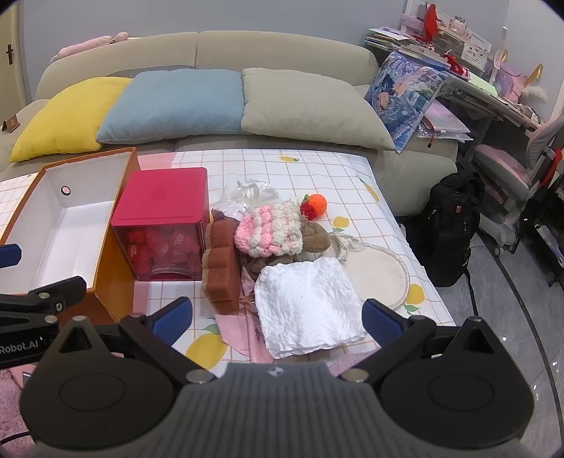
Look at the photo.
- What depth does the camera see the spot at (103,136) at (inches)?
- 21.6 inches.
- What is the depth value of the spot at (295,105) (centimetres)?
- 63.4 centimetres.
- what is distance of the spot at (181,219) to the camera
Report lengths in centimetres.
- 28.5 centimetres.
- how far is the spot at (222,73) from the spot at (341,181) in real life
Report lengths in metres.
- 0.567 metres.
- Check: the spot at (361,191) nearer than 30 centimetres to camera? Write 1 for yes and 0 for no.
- 0
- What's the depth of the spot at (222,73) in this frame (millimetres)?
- 752 millimetres.
